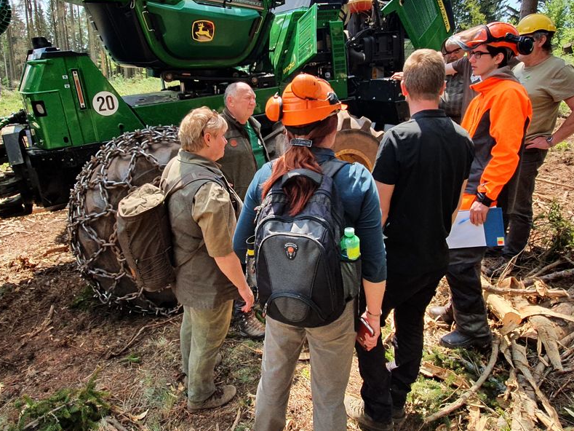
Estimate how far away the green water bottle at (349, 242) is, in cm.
161.6
